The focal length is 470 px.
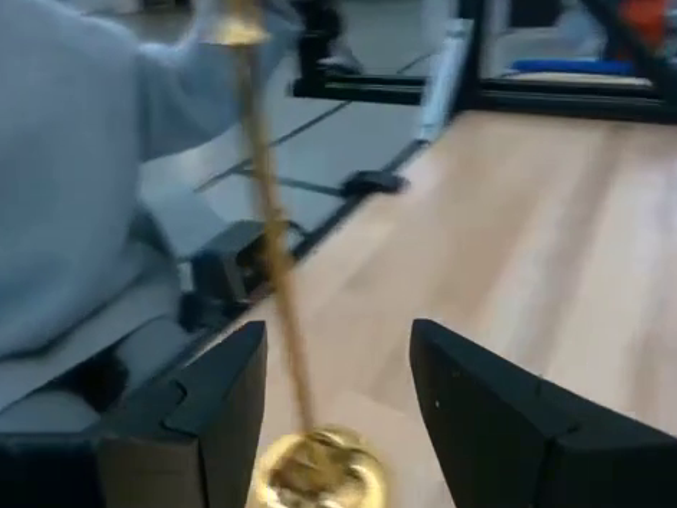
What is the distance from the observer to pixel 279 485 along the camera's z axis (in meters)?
0.22

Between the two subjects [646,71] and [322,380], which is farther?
[646,71]

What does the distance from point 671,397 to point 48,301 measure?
18.68 inches

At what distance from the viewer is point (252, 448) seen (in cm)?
8.6

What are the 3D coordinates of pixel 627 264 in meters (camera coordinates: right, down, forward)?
(0.205, 0.007, 0.351)

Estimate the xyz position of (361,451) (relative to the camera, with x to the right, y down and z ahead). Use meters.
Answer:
(0.011, 0.097, 0.230)

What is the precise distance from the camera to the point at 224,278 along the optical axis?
0.992 ft

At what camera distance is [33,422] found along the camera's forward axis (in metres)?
0.38

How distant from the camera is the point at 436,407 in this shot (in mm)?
92

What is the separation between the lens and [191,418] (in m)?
0.06

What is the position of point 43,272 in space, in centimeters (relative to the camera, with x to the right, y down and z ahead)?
(-27.5, 1.7, 40.5)

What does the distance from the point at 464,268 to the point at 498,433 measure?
0.982 ft

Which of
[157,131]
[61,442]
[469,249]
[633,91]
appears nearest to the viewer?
[61,442]

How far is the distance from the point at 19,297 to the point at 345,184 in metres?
0.34

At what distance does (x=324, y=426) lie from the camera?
0.25 meters

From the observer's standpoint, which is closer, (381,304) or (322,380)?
(322,380)

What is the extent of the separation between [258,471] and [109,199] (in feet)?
1.08

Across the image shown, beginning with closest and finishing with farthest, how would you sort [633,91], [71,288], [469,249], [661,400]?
1. [661,400]
2. [469,249]
3. [71,288]
4. [633,91]

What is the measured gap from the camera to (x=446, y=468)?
89mm

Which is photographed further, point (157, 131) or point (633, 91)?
point (633, 91)

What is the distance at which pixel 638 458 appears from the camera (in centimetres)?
4.7

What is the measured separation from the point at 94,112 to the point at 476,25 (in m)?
0.44

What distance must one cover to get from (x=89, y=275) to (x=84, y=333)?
5.8 cm
